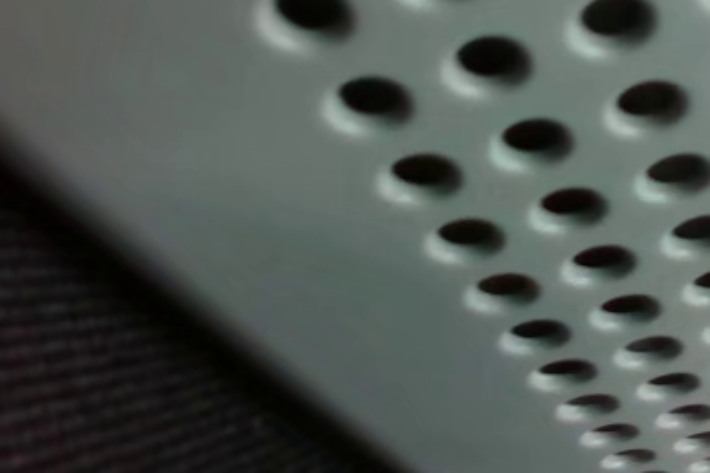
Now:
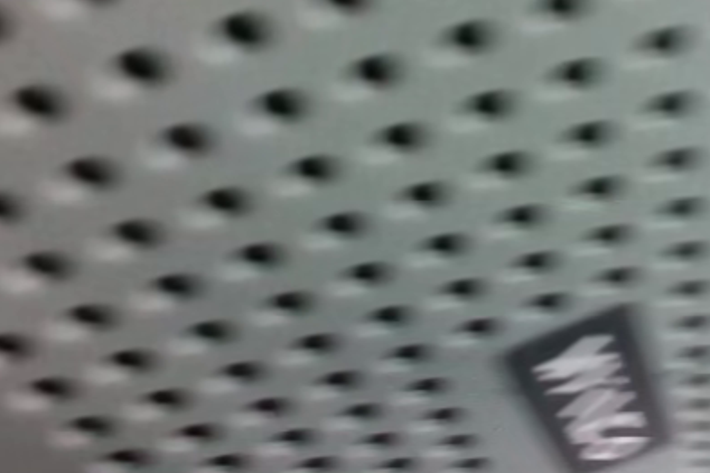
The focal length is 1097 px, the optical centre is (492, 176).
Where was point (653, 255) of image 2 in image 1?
out of view
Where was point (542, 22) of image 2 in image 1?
out of view
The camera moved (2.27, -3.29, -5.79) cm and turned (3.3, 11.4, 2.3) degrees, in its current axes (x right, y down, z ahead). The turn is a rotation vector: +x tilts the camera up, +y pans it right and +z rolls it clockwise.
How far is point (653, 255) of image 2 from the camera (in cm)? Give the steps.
Match in image 1: out of view, so can't triangulate
Estimated depth ~ 16.5 cm
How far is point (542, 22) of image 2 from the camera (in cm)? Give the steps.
Match in image 1: out of view, so can't triangulate
Estimated depth ~ 12.3 cm
